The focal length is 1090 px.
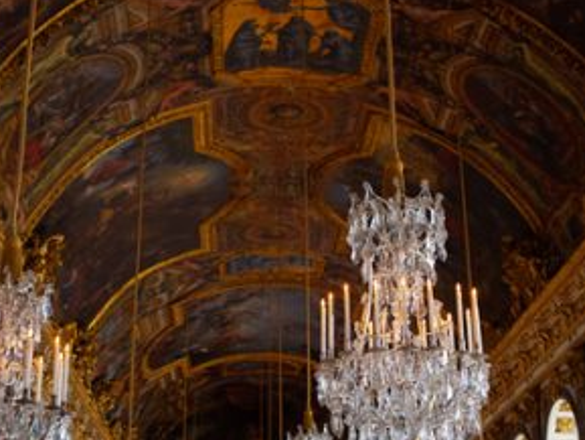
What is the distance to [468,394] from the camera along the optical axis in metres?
6.61

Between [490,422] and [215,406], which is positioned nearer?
[490,422]

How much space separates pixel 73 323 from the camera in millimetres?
19950

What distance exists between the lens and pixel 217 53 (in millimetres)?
15121

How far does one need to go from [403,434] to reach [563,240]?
929 centimetres

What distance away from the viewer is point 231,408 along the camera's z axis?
34.1 m

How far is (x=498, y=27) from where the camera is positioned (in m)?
13.2

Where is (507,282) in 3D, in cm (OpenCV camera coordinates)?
(349, 102, 1773)

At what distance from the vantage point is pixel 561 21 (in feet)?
41.0

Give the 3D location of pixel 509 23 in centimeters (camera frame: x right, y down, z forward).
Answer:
(259, -234, 1294)

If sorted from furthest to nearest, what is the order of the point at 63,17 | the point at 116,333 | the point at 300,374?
the point at 300,374
the point at 116,333
the point at 63,17

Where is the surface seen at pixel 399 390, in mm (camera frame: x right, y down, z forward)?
(629, 995, 6415)

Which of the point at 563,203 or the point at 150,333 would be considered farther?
the point at 150,333

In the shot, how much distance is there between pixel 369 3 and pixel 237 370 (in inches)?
761

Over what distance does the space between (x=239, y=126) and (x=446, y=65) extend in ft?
13.3

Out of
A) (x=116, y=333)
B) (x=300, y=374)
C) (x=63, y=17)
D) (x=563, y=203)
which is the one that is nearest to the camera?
(x=63, y=17)

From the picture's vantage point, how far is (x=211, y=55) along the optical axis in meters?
15.1

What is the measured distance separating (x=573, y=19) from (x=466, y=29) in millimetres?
1623

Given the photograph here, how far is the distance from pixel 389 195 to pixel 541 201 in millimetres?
8452

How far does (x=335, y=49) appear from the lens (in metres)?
15.2

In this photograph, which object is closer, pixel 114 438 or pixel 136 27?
pixel 136 27

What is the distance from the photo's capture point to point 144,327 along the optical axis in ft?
80.7

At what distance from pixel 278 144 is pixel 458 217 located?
3.21 meters
